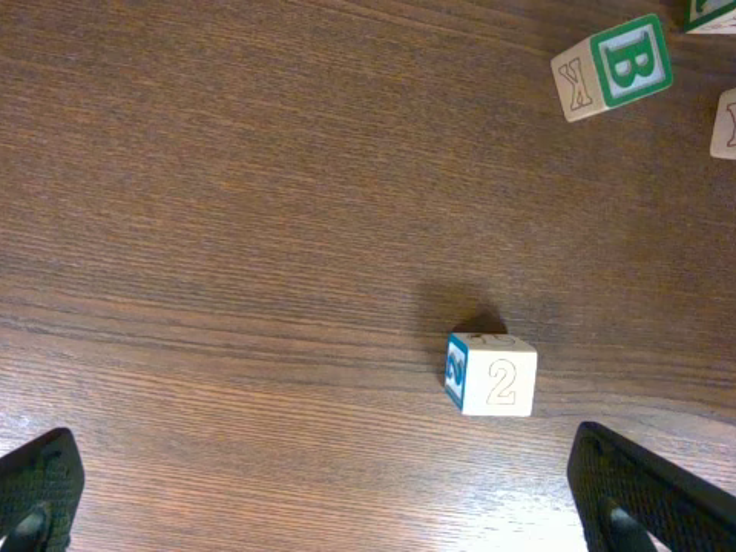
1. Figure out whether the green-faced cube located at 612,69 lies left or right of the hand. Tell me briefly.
That's right.
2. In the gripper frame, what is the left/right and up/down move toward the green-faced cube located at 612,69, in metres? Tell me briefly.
Move 0.114 metres to the right and 0.060 metres up.
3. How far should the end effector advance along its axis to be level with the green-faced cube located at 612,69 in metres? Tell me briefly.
0.144 metres along the approach axis.
